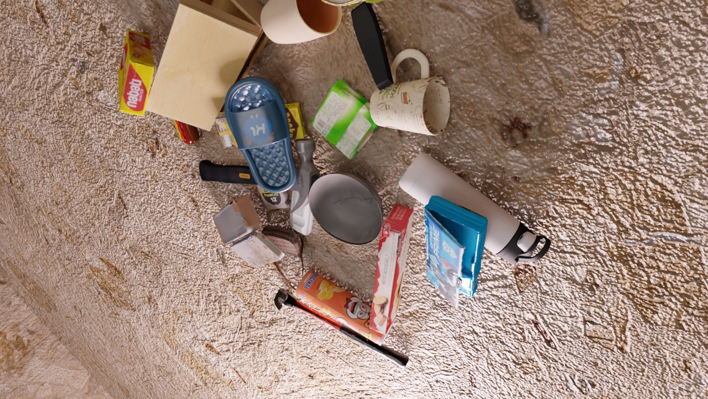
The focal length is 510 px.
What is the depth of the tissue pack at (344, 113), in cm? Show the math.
Opposite edges: (323, 100), (369, 138)
Actual size parallel to the image plane ≈ 9.8 cm
Apparent size = √((369 − 323)² + (138 − 100)²) = 60 px
Distance = focal length × actual size / apparent size = 510 × 9.8 / 60 = 83.3 cm
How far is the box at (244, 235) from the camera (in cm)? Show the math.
Opposite edges: (227, 204), (264, 265)
Actual size parallel to the image plane ≈ 14.9 cm
Apparent size = √((264 − 227)² + (265 − 204)²) = 71 px
Distance = focal length × actual size / apparent size = 510 × 14.9 / 71 = 107.0 cm
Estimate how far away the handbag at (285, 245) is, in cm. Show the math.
Opposite edges: (269, 224), (294, 289)
Actual size parallel to the image plane ≈ 15.3 cm
Apparent size = √((294 − 269)² + (289 − 224)²) = 70 px
Distance = focal length × actual size / apparent size = 510 × 15.3 / 70 = 111.5 cm
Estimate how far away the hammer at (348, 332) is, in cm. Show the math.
Opposite edges: (274, 296), (405, 366)
Actual size parallel to the image plane ≈ 32.5 cm
Apparent size = √((405 − 274)² + (366 − 296)²) = 149 px
Distance = focal length × actual size / apparent size = 510 × 32.5 / 149 = 111.2 cm
